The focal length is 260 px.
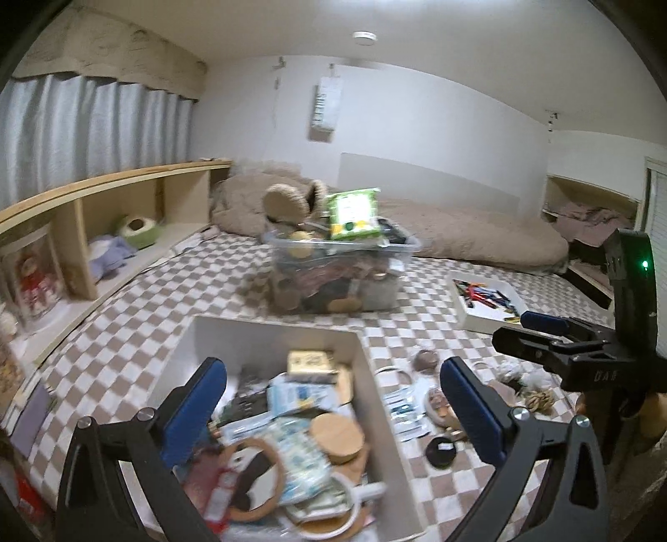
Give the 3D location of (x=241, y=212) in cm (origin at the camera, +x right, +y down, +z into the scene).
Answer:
(-38.1, -31.5, 101.1)

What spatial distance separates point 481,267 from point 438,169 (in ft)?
1.951

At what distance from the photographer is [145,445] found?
49 millimetres

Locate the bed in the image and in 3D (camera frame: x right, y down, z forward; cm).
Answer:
(243, 281), at (-25.1, -1.3, 70.8)

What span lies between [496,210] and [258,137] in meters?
1.463

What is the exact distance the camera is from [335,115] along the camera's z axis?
104.1cm

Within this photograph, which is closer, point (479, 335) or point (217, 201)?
point (479, 335)

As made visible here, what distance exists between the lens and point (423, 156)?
3.941 feet

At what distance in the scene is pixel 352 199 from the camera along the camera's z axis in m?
0.584

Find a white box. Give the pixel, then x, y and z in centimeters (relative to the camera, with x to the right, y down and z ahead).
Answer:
(377, 400), at (5.6, 13.8, 28.2)

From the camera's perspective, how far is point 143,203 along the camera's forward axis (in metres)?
0.834

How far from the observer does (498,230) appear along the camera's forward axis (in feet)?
3.520

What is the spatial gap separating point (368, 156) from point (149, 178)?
1.045 metres

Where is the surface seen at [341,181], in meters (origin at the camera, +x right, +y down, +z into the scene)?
(0.055, -0.551, 1.280)

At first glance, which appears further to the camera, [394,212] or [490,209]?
[490,209]

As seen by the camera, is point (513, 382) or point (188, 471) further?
point (513, 382)

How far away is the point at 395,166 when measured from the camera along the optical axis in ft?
4.046

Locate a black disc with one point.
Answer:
(441, 449)

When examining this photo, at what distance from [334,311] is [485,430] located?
590 mm

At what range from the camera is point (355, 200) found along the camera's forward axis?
58.0 centimetres
